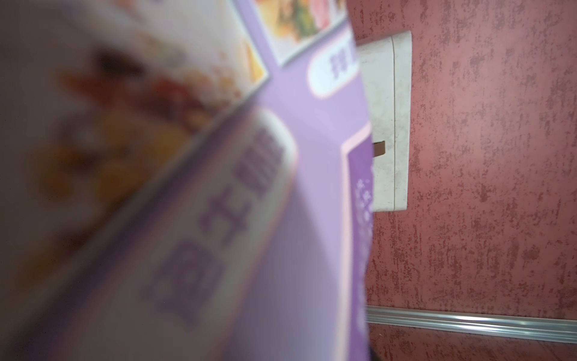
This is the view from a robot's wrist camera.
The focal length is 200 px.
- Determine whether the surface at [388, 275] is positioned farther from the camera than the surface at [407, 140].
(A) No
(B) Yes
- B
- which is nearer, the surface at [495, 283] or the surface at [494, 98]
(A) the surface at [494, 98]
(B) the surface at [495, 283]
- A
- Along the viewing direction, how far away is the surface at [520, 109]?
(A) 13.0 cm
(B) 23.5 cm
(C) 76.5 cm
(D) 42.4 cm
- D
